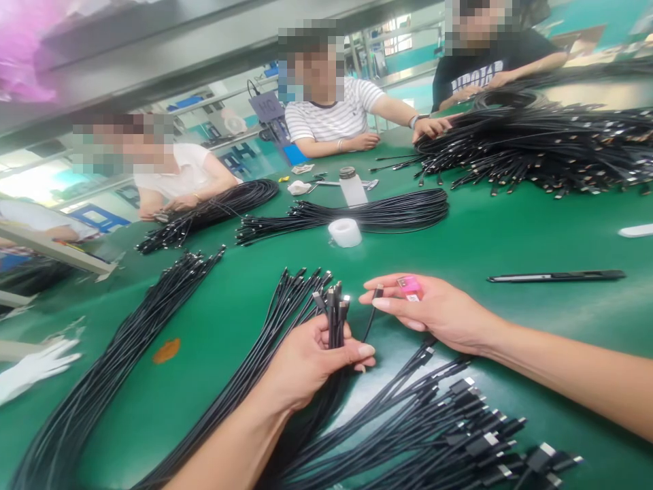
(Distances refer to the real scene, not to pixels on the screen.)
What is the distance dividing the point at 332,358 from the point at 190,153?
1225 mm

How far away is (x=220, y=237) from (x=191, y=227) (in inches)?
4.51

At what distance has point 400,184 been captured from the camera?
0.69 meters

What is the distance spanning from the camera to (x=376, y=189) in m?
0.70

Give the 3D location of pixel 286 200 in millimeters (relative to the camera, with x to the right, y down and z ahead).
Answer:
(-153, -228, 837)

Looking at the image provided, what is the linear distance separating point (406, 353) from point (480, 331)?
0.12 m

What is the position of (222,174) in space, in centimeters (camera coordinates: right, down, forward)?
(-48.8, -44.1, 103.6)

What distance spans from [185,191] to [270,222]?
0.73 metres

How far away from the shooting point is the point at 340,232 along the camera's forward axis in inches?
17.60

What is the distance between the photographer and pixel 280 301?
39.7 cm

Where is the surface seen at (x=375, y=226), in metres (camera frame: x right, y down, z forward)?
(0.109, -0.053, 0.474)

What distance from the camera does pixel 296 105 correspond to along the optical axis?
97.5 centimetres

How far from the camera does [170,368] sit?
1.244ft

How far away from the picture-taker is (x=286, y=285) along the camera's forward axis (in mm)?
424

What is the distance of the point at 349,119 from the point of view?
101.9 centimetres

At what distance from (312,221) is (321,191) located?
0.27m

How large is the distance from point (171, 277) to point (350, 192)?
0.51 m

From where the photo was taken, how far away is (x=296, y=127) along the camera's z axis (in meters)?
1.03
